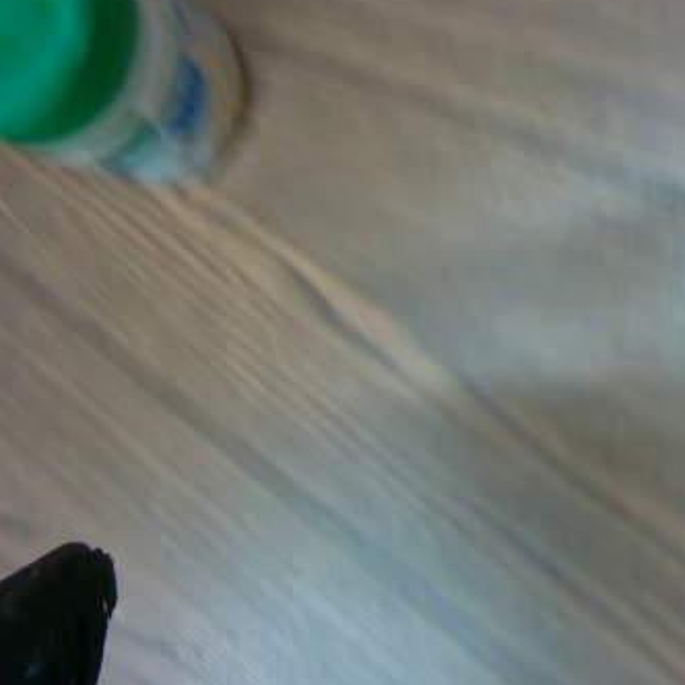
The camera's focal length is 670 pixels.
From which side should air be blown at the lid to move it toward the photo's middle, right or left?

Left

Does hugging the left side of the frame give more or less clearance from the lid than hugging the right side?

Less

